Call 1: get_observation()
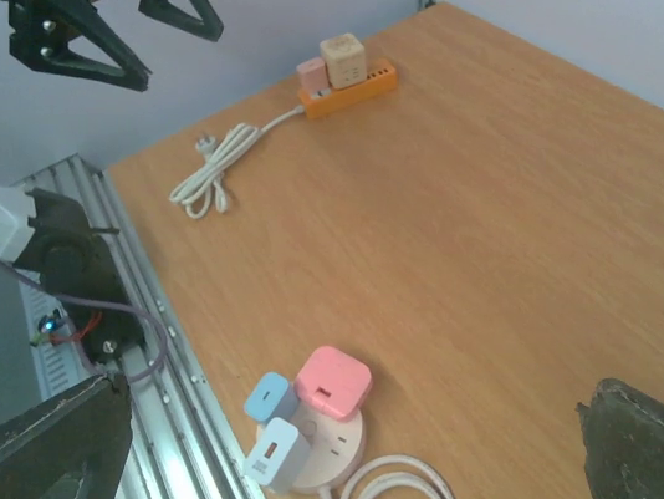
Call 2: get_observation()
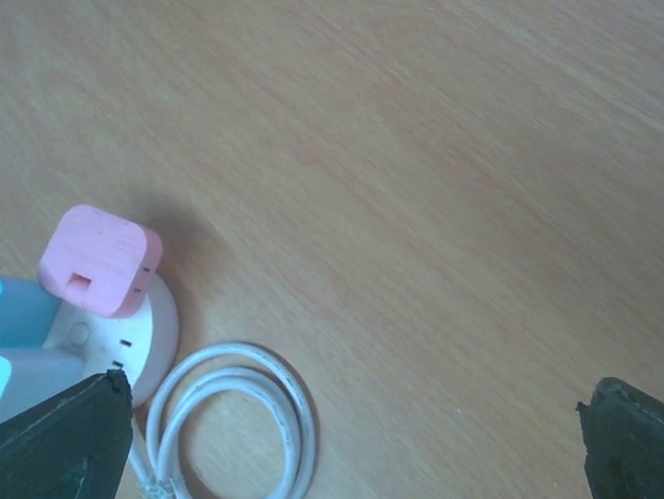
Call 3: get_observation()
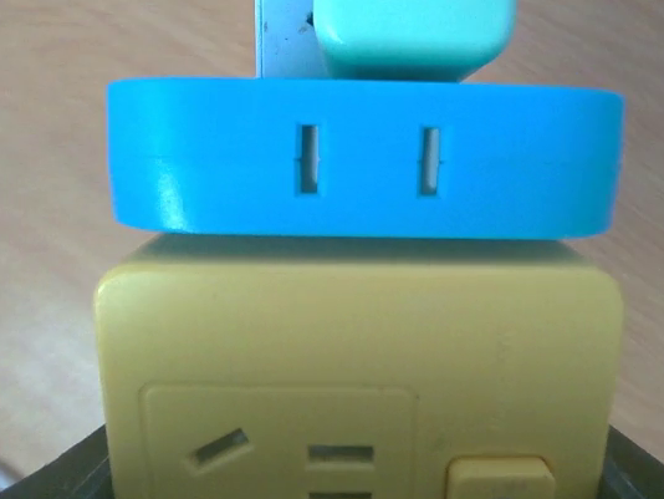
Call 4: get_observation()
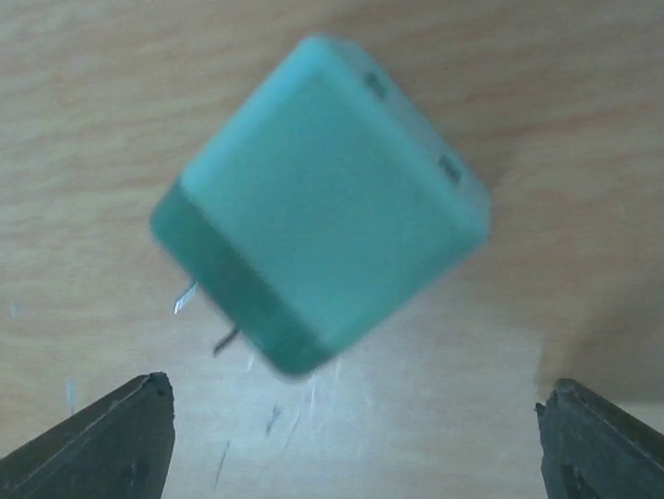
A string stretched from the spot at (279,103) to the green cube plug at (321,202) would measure 1.6 cm.
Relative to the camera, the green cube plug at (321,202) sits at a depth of 7.2 cm.
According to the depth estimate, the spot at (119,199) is 12.0 cm from the camera.
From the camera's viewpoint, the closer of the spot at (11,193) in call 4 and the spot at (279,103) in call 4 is the spot at (279,103) in call 4.
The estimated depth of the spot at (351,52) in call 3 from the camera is 6.1 cm.
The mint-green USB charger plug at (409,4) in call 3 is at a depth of 5.8 cm.
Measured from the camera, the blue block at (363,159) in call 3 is 5.0 cm away.
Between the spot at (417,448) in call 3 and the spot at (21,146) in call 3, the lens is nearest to the spot at (417,448) in call 3.
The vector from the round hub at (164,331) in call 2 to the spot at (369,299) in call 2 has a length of 12.4 cm.
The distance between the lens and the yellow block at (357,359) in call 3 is 5.4 cm.
